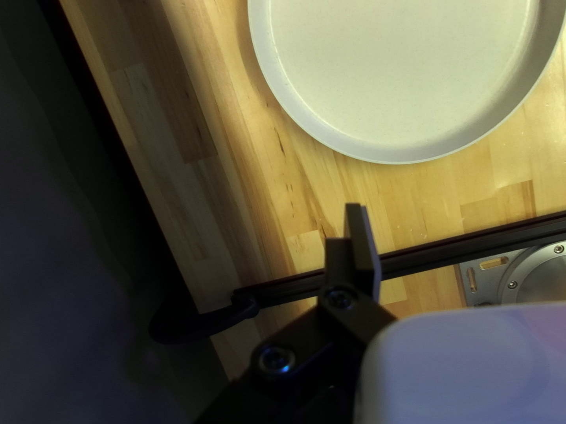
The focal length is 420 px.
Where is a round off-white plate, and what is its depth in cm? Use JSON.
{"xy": [399, 75], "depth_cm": 36.1}
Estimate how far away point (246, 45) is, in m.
0.359
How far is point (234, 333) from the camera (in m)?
0.469
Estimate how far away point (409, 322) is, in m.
0.078
